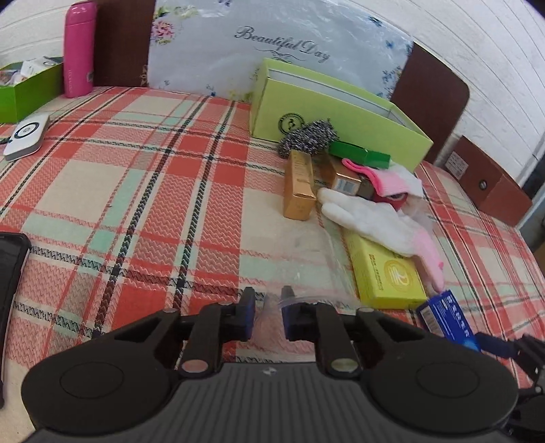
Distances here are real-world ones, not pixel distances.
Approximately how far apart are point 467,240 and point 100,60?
773mm

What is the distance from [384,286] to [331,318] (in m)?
0.125

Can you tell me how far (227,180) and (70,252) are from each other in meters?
0.168

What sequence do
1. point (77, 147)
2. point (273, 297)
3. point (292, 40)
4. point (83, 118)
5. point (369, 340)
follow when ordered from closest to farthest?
point (369, 340)
point (273, 297)
point (77, 147)
point (83, 118)
point (292, 40)

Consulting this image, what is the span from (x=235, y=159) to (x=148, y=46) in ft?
1.050

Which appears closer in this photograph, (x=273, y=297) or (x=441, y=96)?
(x=273, y=297)

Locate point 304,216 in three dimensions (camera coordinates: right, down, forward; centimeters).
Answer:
(3.4, -1.4, 24.3)

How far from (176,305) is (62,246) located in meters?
0.110

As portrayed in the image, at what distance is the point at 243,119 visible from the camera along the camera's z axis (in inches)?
14.28

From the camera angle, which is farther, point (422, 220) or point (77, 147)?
point (422, 220)

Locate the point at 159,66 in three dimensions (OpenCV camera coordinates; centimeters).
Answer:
(-20.5, -30.9, 37.1)

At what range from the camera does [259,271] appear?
0.195 m

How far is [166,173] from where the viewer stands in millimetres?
239

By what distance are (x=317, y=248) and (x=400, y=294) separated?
8.6 cm

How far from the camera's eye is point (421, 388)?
44 mm

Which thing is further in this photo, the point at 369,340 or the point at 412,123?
the point at 412,123

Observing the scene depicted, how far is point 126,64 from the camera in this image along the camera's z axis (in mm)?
356

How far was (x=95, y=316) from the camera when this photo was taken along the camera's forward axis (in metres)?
0.130

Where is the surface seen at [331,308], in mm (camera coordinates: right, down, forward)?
(26, 32, 98)

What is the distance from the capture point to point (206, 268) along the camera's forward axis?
0.184 meters

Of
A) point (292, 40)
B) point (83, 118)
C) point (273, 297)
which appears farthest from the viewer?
point (292, 40)

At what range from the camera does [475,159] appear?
44.6 cm

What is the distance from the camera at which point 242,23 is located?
327 mm
